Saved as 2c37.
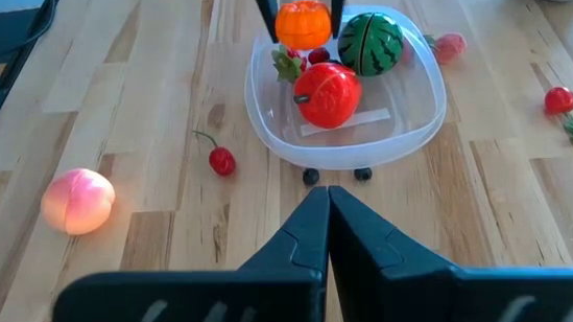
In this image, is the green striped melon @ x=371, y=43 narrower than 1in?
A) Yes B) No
B
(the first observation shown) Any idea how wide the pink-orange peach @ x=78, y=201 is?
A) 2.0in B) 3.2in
A
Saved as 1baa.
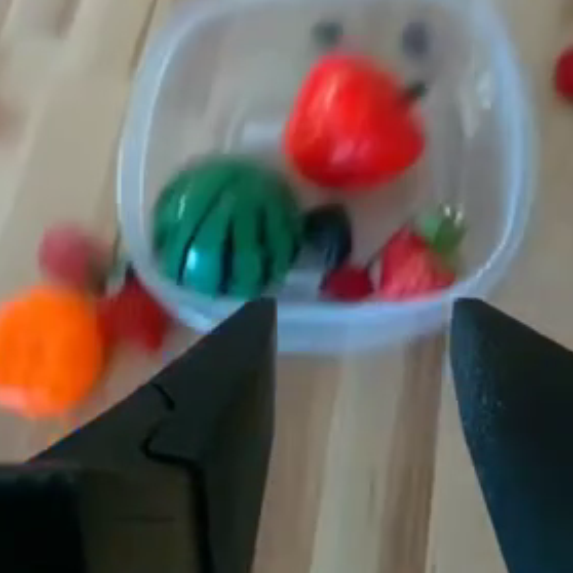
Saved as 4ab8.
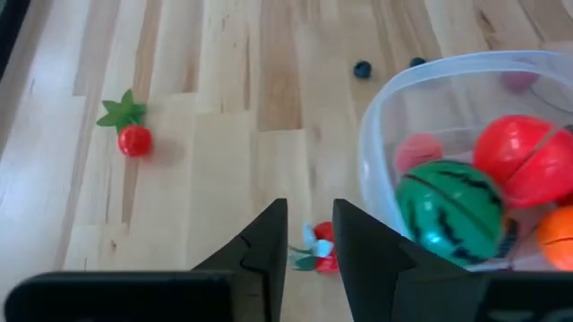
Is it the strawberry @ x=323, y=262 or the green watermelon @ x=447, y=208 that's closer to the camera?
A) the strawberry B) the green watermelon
B
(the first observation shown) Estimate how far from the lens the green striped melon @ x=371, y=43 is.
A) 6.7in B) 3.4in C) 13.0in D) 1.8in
C
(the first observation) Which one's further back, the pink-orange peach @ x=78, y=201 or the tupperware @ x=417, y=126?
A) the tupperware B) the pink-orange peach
A
